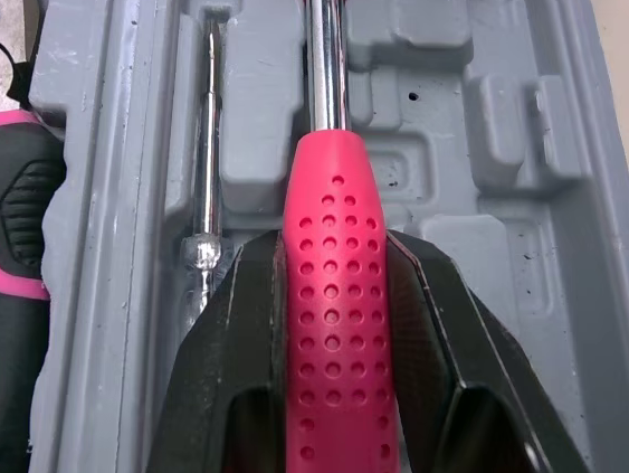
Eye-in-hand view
Question: In this picture, how far from the camera is the spot at <124, 75> (cm)? Reply in plain English.
Answer: Looking through the camera, the spot at <124, 75> is about 10.4 cm away.

Question: Of the spot at <340, 100> and the spot at <496, 343>, which sits deeper in the scene? Reply in plain English.
Answer: Looking at the spot at <340, 100> and the spot at <496, 343>, the one further back is the spot at <340, 100>.

Question: Tell me the distance from the viewpoint to the spot at <425, 464>. [cm] Reply in plain English.
Answer: From the viewpoint of this photo, the spot at <425, 464> is 6.6 cm away.

Question: Please give distance of the spot at <425, 464> from the spot at <72, 237>. [cm] Reply in plain English.
Answer: The Euclidean distance from the spot at <425, 464> to the spot at <72, 237> measures 8.2 cm.

Question: please estimate depth for the spot at <222, 148>
[cm] Reply in plain English.
Answer: The distance between the lens and the spot at <222, 148> is 10.4 cm.

Question: Depth estimate for the spot at <72, 237>, please. [cm] Reply in plain English.
Answer: The estimated depth of the spot at <72, 237> from the camera is 9.3 cm.

Question: Find the real distance, not the image one, between the spot at <496, 343> and the spot at <209, 190>. [cm] Reply in plain English.
Answer: The distance of the spot at <496, 343> from the spot at <209, 190> is about 7.2 cm.

Question: Taking 8 cm as the threshold, is the spot at <209, 190> beyond it from the camera? True or false?
Answer: True.

